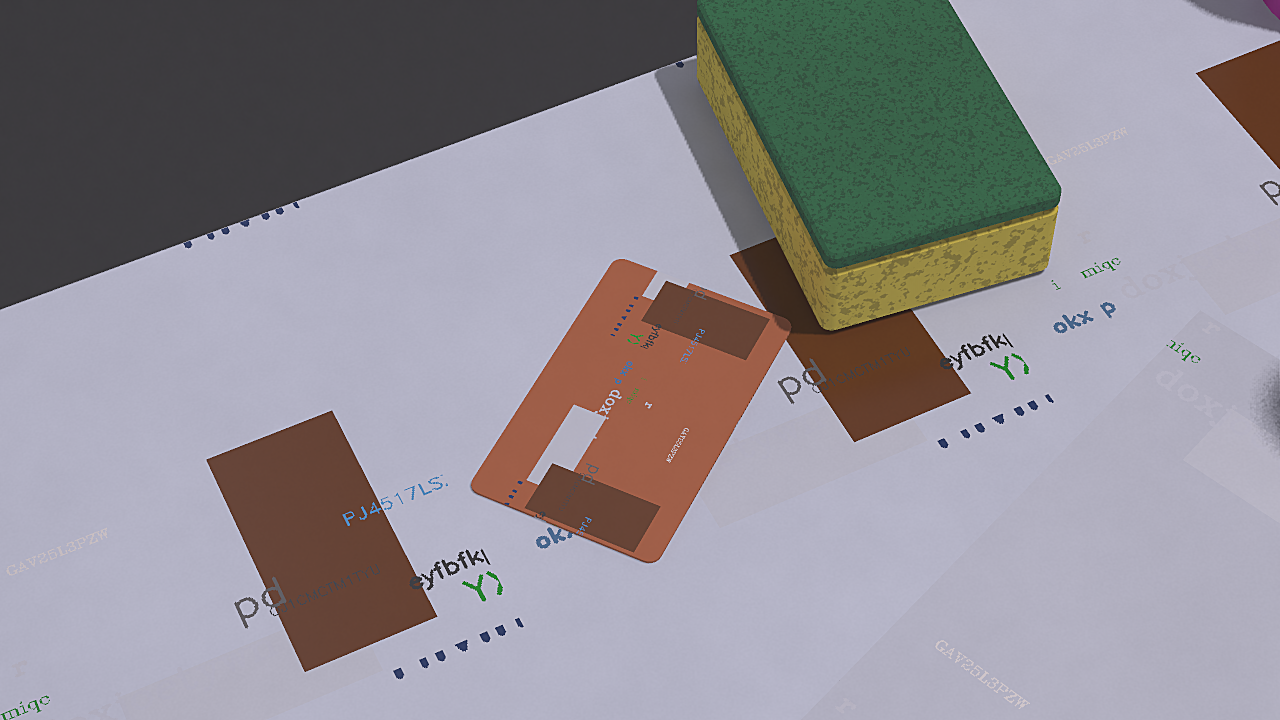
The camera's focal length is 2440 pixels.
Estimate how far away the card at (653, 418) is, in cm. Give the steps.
Actual size ≈ 5.4 cm
Opposite edges: (550, 359), (718, 456)
Size in pixels = sqrt((718 - 550)^2 + (456 - 359)^2) = 194 px
Distance from the camera = focal length * actual size / size in pixels = 2440 * 5.4 / 194 = 67.9 cm
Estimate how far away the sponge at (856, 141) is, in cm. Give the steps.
Actual size ≈ 7.3 cm
Opposite edges: (754, 193), (992, 74)
Size in pixels = sqrt((992 - 754)^2 + (193 - 74)^2) = 266 px
Distance from the camera = focal length * actual size / size in pixels = 2440 * 7.3 / 266 = 67.0 cm
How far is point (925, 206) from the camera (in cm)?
63.9
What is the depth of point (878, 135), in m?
0.66
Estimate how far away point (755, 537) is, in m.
0.62
